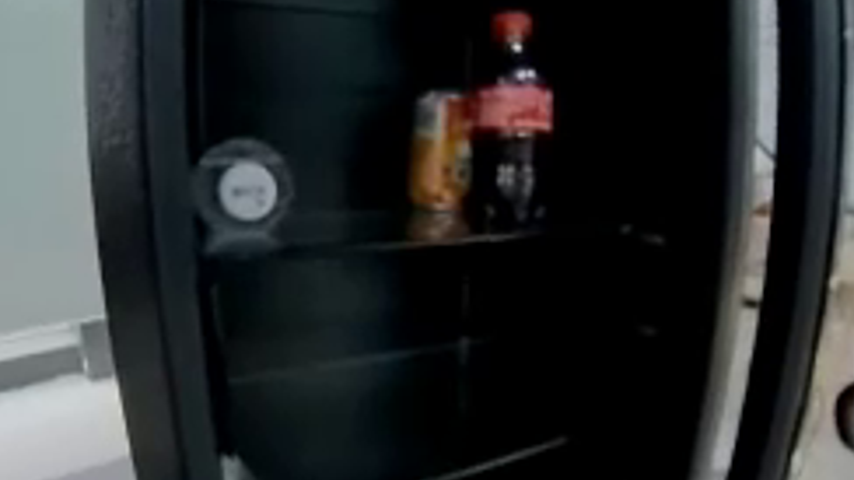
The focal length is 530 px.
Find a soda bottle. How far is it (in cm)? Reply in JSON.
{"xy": [512, 113], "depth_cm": 37.6}
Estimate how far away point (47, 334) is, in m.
0.716
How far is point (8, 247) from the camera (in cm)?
65.8
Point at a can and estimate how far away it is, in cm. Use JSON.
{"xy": [442, 127], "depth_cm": 47.1}
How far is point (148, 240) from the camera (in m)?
0.174
